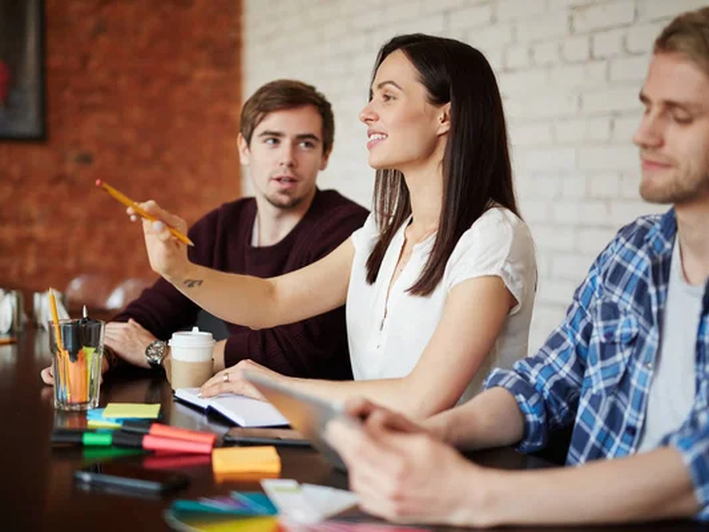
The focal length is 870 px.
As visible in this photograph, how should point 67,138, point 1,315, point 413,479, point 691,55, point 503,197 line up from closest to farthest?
point 413,479, point 691,55, point 503,197, point 1,315, point 67,138

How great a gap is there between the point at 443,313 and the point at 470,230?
0.59 feet

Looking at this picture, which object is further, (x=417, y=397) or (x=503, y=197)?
(x=503, y=197)

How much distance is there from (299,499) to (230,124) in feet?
14.0

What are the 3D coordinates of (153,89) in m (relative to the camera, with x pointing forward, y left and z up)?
(4.84, 1.12, 0.98)

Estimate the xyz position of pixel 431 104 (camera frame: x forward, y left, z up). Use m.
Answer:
(1.77, -0.16, 0.33)

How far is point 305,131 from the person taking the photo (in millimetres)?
2512

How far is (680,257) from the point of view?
129cm

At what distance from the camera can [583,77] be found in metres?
2.82

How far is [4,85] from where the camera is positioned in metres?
4.37

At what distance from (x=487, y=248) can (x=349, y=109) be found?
2.69m

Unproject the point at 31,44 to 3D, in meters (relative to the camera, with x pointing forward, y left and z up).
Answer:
(4.42, 1.64, 1.12)

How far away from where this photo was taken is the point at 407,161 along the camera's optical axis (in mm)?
1784

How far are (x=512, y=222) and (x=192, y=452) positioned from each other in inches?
31.0

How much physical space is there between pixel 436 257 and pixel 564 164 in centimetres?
136

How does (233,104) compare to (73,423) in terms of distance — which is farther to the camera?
(233,104)

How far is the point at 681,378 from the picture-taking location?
48.4 inches

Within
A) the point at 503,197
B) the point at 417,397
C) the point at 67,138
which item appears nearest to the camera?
the point at 417,397

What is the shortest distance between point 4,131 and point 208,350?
10.6ft

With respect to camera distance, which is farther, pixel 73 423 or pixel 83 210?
pixel 83 210

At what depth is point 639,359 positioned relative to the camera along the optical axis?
4.18 ft

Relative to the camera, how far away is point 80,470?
1120 mm

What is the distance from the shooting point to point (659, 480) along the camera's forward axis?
954mm
